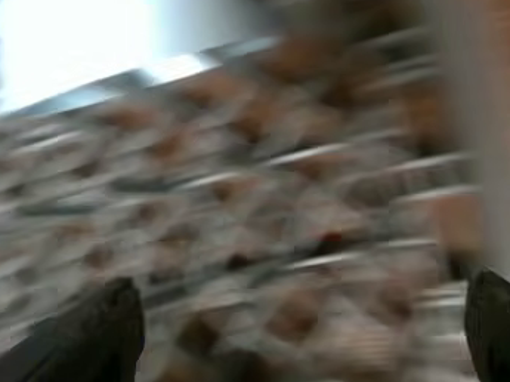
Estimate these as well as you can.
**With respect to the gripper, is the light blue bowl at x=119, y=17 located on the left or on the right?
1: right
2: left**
2

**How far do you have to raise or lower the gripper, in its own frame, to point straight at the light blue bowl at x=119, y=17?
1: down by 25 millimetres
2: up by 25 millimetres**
2

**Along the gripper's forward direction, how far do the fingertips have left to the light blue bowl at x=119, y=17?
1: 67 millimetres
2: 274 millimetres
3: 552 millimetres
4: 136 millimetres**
4

